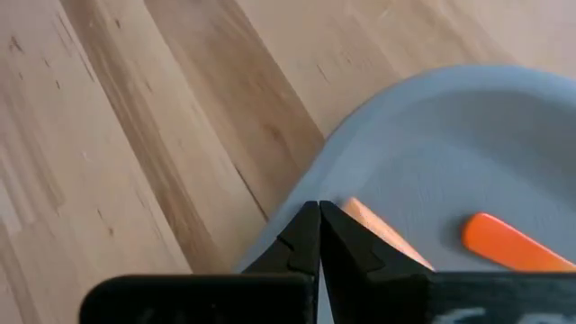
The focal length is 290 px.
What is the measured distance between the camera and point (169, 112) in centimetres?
15.1

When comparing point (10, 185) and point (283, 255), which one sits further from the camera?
point (10, 185)

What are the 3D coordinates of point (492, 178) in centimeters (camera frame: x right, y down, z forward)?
(8.0, 0.7, 11.6)

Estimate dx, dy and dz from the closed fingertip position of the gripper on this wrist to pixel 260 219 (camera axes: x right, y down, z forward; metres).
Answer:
(-0.026, 0.008, 0.027)

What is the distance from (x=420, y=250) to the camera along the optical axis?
0.387 ft

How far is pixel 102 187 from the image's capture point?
15.3cm

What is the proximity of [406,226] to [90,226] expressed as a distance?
15.6 centimetres

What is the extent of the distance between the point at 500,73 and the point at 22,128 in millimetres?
239

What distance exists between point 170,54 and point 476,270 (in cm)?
17.7

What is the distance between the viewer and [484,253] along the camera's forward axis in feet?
0.367

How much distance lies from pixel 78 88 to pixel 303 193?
143 millimetres

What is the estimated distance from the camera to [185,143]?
5.81 inches

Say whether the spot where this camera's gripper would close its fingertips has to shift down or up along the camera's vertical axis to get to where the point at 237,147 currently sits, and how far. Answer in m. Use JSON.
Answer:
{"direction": "up", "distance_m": 0.026}

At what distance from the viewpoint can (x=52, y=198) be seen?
0.516ft

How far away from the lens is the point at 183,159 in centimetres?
14.7

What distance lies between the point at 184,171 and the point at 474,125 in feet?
0.429

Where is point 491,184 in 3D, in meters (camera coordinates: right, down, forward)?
(0.079, 0.009, 0.116)

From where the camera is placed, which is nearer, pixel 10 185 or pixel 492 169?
pixel 492 169

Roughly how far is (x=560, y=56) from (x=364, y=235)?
12.3 cm

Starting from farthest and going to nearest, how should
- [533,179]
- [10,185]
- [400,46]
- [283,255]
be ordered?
[10,185]
[400,46]
[533,179]
[283,255]

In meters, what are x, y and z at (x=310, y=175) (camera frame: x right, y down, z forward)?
(0.007, 0.006, 0.120)

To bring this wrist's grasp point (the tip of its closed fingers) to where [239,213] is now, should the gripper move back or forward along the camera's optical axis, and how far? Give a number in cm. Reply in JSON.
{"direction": "forward", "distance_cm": 2.9}

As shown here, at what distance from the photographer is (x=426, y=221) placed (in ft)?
0.390

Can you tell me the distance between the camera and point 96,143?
156mm

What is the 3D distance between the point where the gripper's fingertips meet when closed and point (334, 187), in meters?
0.014

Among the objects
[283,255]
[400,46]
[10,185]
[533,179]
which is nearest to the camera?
[283,255]
